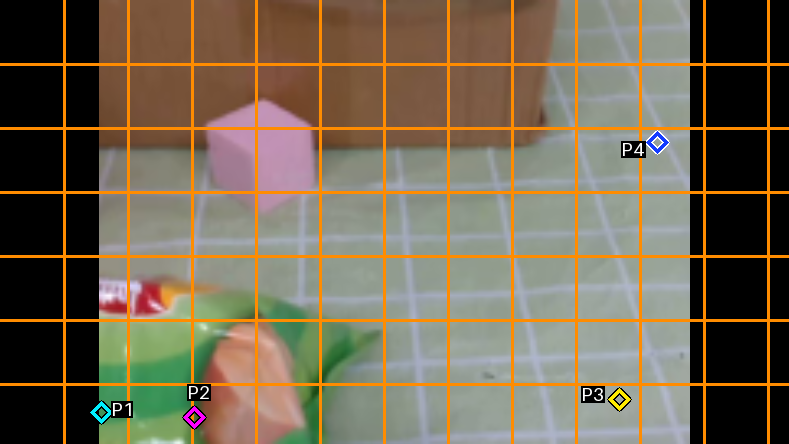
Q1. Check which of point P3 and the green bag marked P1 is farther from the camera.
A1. Point P3

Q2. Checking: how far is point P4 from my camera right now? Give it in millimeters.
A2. Approximately 522 mm

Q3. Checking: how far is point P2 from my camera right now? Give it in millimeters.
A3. Approximately 304 mm

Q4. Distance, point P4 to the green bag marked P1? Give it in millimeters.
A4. Approximately 337 mm

